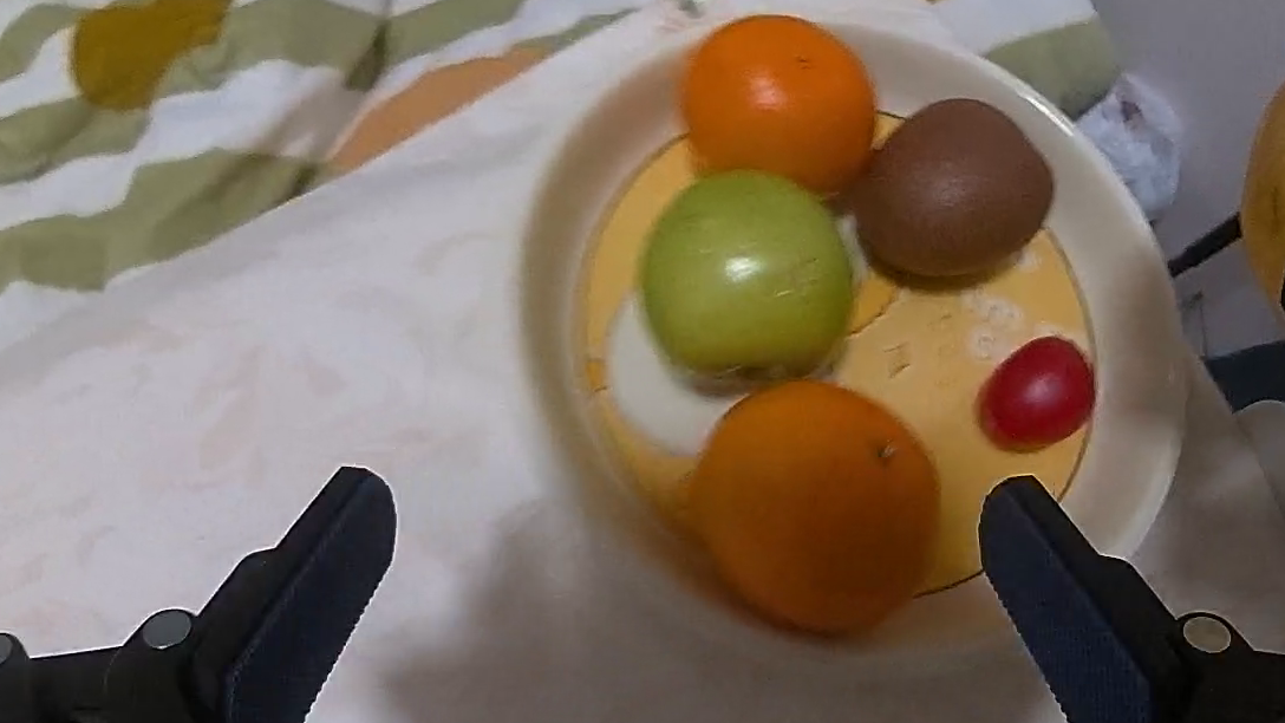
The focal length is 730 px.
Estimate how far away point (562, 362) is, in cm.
18.5
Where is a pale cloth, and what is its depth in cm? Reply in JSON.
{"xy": [222, 447], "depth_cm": 17.7}
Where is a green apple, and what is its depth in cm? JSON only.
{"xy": [747, 274], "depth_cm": 16.3}
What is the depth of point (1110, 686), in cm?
6.4
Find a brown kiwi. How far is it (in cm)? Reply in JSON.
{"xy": [954, 188], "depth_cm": 19.3}
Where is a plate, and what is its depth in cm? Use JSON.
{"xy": [1133, 210], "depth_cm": 20.8}
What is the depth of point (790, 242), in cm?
16.5
